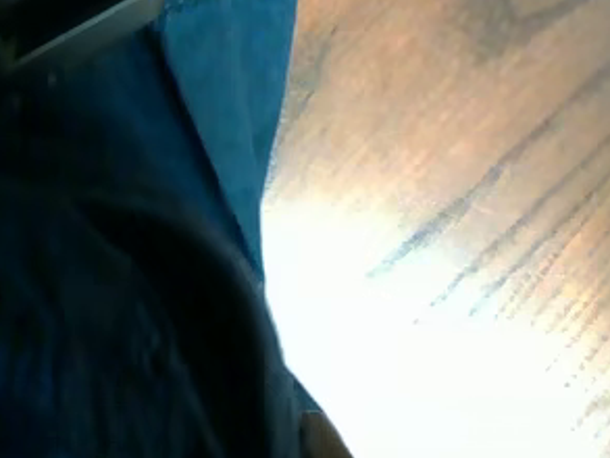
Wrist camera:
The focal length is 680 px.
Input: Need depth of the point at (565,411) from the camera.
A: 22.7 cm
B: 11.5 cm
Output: A
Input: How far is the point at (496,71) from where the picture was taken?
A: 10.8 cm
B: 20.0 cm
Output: B
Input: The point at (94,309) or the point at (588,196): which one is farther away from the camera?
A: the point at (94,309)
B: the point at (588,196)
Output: B
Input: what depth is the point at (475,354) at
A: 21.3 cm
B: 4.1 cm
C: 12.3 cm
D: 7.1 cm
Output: A
